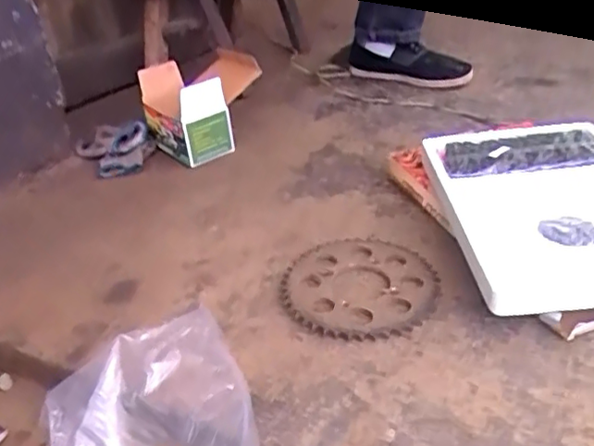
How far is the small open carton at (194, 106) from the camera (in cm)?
101.0
